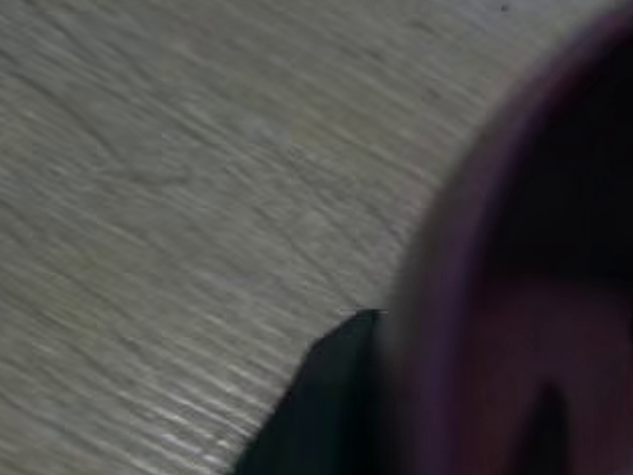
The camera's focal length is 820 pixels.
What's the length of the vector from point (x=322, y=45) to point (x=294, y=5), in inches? I get 0.4 in.
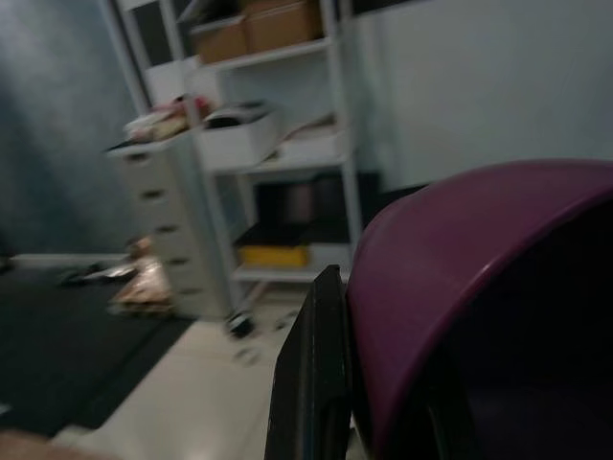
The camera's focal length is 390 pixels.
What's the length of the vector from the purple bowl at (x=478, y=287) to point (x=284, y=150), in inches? I get 47.5 in.
